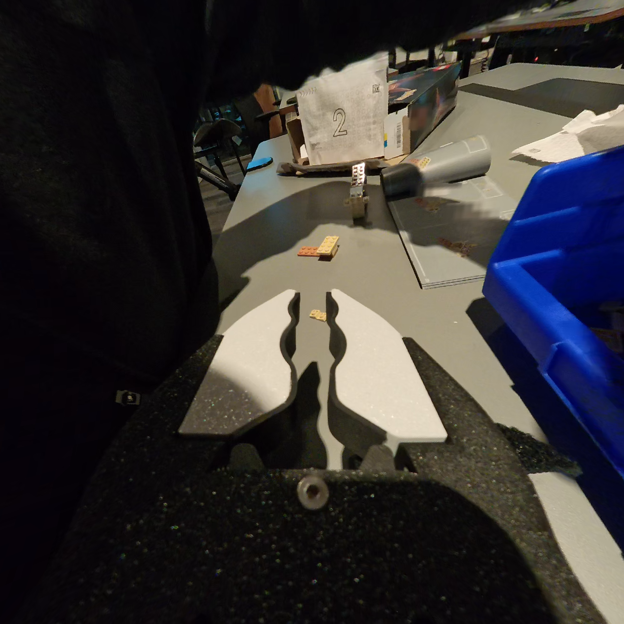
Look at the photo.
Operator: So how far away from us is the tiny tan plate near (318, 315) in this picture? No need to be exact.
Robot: about 24 cm
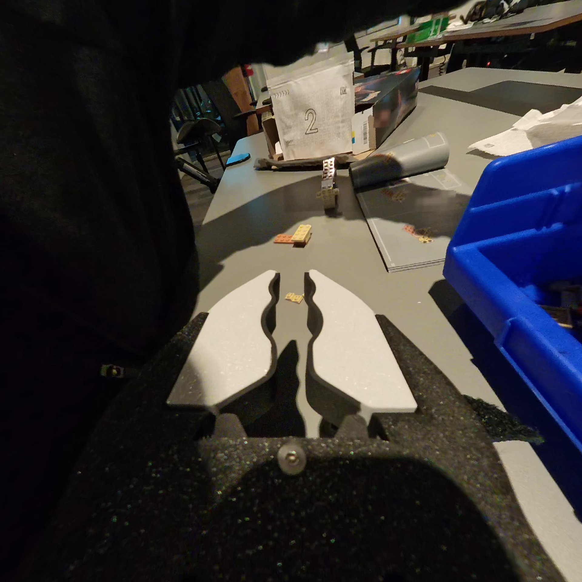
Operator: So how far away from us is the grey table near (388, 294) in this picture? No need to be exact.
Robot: about 22 cm
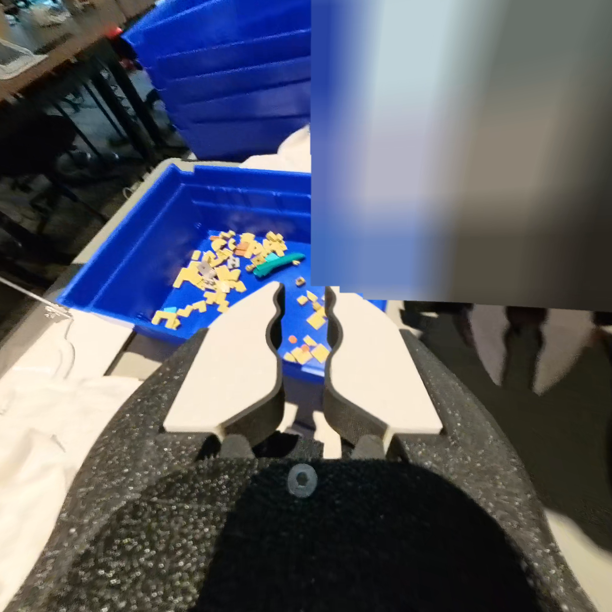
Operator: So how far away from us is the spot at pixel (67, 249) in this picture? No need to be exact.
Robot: about 166 cm
